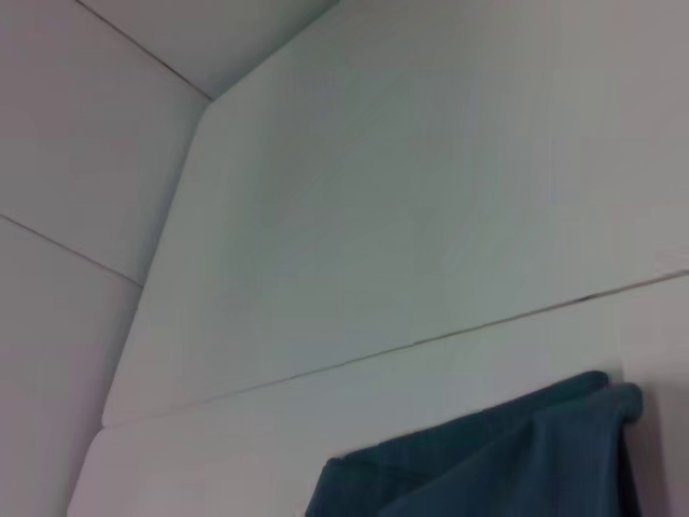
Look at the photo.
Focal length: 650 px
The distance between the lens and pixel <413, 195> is 61 centimetres.
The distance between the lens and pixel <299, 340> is 63 centimetres.
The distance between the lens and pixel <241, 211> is 86 centimetres.
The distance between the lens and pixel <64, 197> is 95 centimetres.
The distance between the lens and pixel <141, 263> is 101 centimetres.
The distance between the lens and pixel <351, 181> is 70 centimetres.
